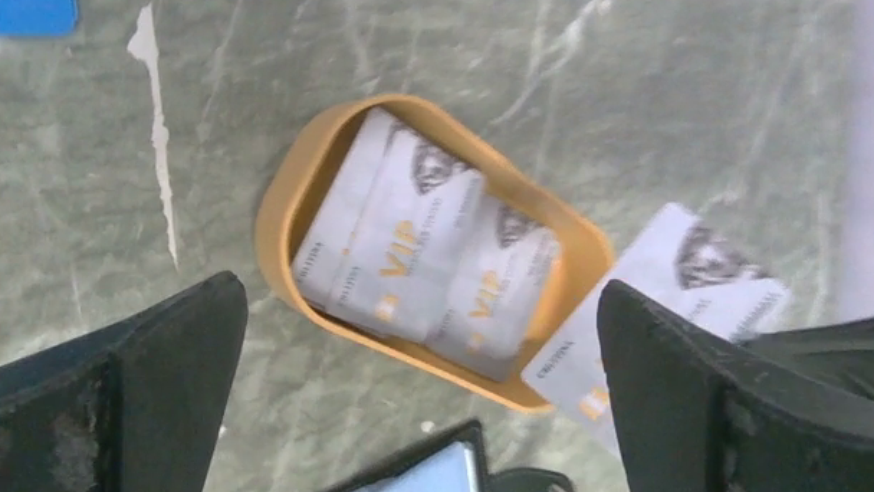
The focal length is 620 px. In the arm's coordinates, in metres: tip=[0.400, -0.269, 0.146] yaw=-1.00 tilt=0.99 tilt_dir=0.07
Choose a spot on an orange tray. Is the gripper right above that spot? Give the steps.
Orange tray: at (314, 158)
Going straight down, the gripper lands at: (267, 242)
Offset right in the picture ≈ 0.016 m
Offset up in the picture ≈ 0.031 m
Picture right, in the arm's axes = (cos(yaw), sin(yaw)) = (cos(-1.00), sin(-1.00)) = (0.540, -0.841)
Picture up, in the arm's axes = (-sin(yaw), cos(yaw)) = (0.841, 0.540)
Move = offset right × picture right + offset up × picture up = 0.016 × (0.540, -0.841) + 0.031 × (0.841, 0.540) = (0.035, 0.003) m
Target = tip + move = (0.400, -0.269) + (0.035, 0.003) = (0.435, -0.266) m
Distance to move = √(0.035² + 0.003²) = 0.035 m
Lined up (within 0.02 m)? 0.035 ≥ 0.02, so no
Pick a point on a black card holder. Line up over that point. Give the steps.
Black card holder: at (521, 485)
Going straight down, the gripper lands at: (267, 242)
Offset right in the picture ≈ 0.168 m
Offset up in the picture ≈ -0.162 m
Picture right, in the arm's axes = (cos(yaw), sin(yaw)) = (cos(-1.00), sin(-1.00)) = (0.540, -0.841)
Picture up, in the arm's axes = (-sin(yaw), cos(yaw)) = (0.841, 0.540)
Move = offset right × picture right + offset up × picture up = 0.168 × (0.540, -0.841) + (-0.162) × (0.841, 0.540) = (-0.046, -0.229) m
Target = tip + move = (0.400, -0.269) + (-0.046, -0.229) = (0.354, -0.498) m
Distance to move = √((-0.046)² + (-0.229)²) = 0.234 m
Lined up before the move (within 0.02 m)? 0.234 ≥ 0.02, so no
